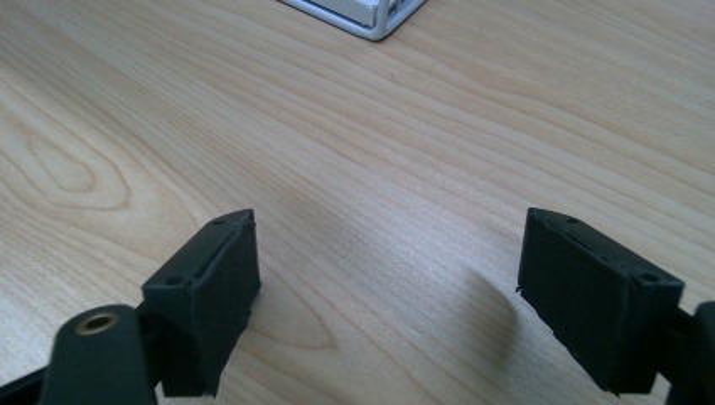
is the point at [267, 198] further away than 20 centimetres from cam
No
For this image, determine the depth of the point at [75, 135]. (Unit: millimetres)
120 millimetres
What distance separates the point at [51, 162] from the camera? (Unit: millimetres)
113 millimetres
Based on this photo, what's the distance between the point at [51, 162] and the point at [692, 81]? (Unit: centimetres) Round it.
25 centimetres
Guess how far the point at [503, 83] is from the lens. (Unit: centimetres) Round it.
15 centimetres
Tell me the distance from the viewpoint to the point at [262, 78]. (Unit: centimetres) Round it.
14 centimetres
